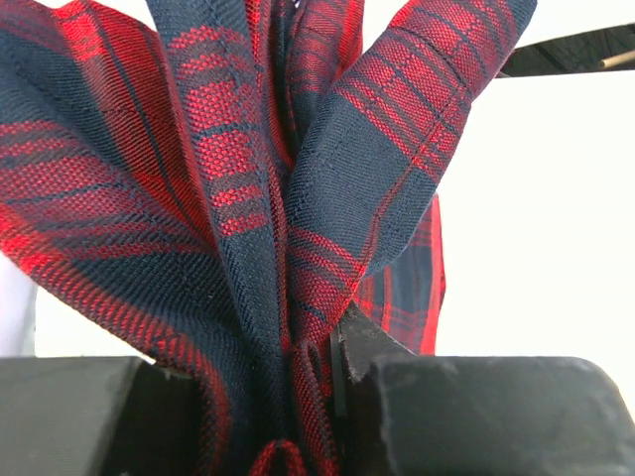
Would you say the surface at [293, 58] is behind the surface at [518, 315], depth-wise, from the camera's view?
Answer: No.
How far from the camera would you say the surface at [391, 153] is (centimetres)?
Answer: About 12.5 cm.
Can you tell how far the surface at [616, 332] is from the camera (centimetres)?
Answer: About 31.6 cm.
